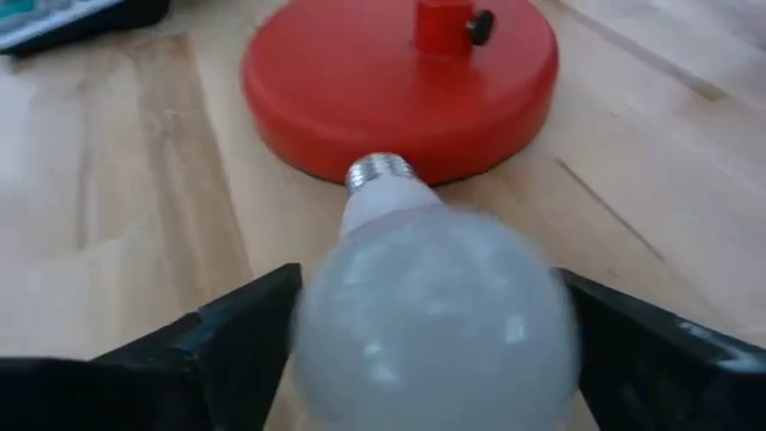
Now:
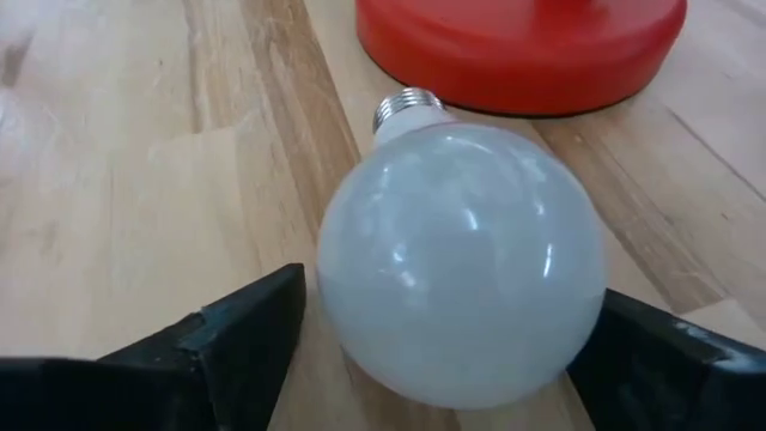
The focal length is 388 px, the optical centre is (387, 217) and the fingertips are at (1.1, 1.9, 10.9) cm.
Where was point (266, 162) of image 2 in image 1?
[150, 273]
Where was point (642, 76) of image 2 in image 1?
[531, 126]
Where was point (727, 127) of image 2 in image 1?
[612, 170]
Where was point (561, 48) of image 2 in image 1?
[454, 116]
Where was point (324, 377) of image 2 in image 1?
out of view
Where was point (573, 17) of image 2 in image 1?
[461, 85]
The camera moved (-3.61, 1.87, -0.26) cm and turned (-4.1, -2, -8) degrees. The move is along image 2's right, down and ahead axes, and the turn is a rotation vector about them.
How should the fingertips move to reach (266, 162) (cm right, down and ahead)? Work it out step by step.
Same point in image 1: (150, 273)
Lens distortion: small
Corrected for the turn = (150, 273) rotated by (4.1, 2, 8) degrees = (166, 212)
Disparity in x = 166 − 266 = -100 px
Pixels from centre = 166 − 387 = -221 px
Depth = (focal length × move right − pixels from centre × move ahead) / disparity = (388 × (-3.61) − (-221) × (-0.26)) / (-100) = (-1400.68 − 57.46) / (-100) = -1458.14 / (-100) = 14.6 cm
Right of the camera = (x − centre x) × depth / focal length = (266 − 387) × 14.6 / 388 = -4.6 cm
Down from the camera = (y − centre y) × depth / focal length = (162 − 217) × 14.6 / 388 = -2.1 cm
Offset = (right, down, depth) − fingertips = (-4.6, -2.1, 14.6) − (1.1, 1.9, 10.9) = (-5.7, -4.0, 3.7) cm
Would the fingertips close on that exact spot? no
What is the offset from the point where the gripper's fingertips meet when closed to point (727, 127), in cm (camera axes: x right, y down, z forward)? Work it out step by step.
Same point in image 1: (612, 170)
Lens distortion: small
Corrected for the turn = (612, 170) rotated by (4.1, 2, 8) degrees = (639, 174)
Disparity in x = 639 − 727 = -88 px
Pixels from centre = 639 − 387 = 252 px
Depth = (focal length × move right − pixels from centre × move ahead) / disparity = (388 × (-3.61) − 252 × (-0.26)) / (-88) = (-1400.68 − (-65.52)) / (-88) = -1335.16 / (-88) = 15.2 cm
Right of the camera ≈ 13.5 cm
Down from the camera ≈ -3.6 cm
Offset = (right, down, depth) − fingertips = (13.5, -3.6, 15.2) − (1.1, 1.9, 10.9) = (12.4, -5.5, 4.3) cm
Would the fingertips close on that exact spot? no
